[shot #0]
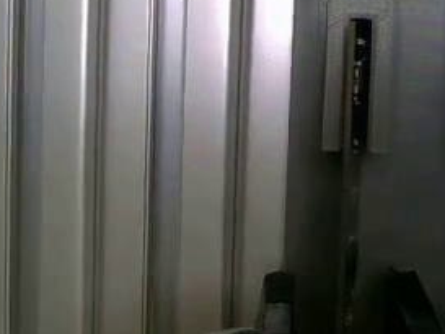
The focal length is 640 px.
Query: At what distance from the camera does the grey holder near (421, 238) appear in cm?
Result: 16.6 cm.
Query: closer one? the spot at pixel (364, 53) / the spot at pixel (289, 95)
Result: The spot at pixel (364, 53).
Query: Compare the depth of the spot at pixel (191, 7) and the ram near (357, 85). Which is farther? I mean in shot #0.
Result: The spot at pixel (191, 7).
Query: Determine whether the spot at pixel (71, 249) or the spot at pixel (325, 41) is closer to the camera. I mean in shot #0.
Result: The spot at pixel (325, 41).
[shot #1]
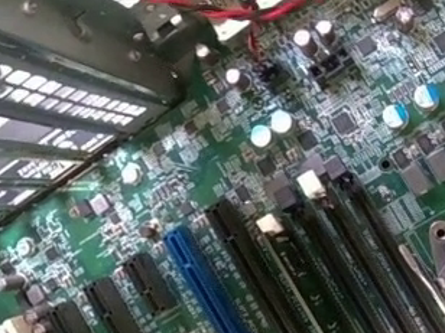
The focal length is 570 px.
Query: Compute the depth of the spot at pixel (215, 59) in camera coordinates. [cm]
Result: 22.5 cm.
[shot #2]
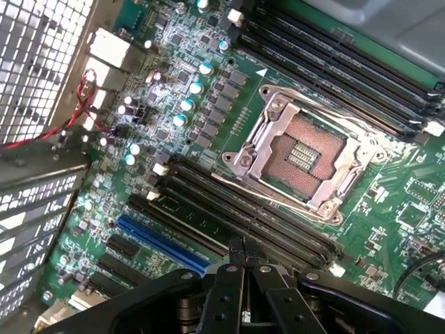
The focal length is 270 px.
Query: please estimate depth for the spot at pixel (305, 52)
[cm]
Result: 18.7 cm.
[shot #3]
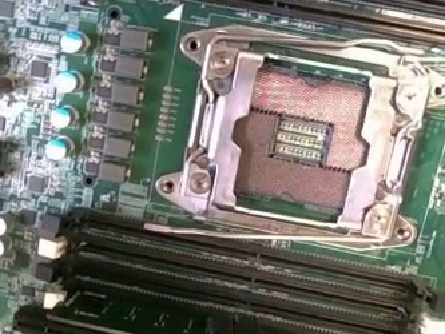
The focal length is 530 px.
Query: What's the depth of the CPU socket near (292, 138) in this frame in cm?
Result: 20.4 cm.
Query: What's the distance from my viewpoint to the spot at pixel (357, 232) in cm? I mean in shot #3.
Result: 20.5 cm.
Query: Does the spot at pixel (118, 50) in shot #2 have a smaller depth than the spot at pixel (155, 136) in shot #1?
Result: Yes.
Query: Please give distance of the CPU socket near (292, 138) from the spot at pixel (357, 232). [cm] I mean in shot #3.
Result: 4.4 cm.
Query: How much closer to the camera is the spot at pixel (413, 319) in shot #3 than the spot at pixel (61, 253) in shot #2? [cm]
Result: 4.1 cm.
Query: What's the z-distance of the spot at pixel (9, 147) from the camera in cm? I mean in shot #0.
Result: 18.8 cm.
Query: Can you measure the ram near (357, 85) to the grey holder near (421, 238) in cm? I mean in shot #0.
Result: 4.9 cm.
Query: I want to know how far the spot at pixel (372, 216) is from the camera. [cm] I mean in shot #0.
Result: 16.7 cm.
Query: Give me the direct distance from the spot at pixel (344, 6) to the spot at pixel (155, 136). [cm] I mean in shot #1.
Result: 8.9 cm.
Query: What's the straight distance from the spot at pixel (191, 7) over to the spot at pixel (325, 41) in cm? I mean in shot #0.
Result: 3.8 cm.
